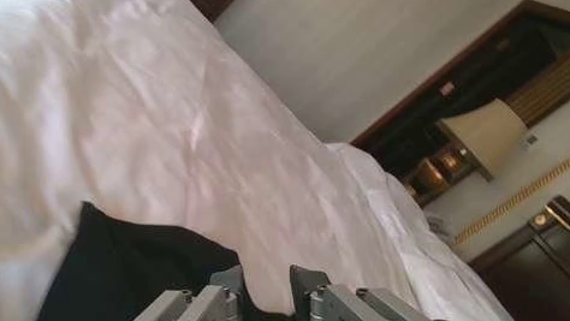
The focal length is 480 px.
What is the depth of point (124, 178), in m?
0.49
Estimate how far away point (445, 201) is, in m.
2.76
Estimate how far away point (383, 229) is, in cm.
139.8
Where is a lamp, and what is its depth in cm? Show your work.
Position in the image: (487, 131)
Edge pixels: (466, 149), (510, 109)
Apparent span = √((510 - 466)² + (149 - 109)²) = 59 px
Actual span ≈ 31.8 cm
Depth = focal length × actual span / apparent span = 480 × 31.8 / 59 = 258.7 cm
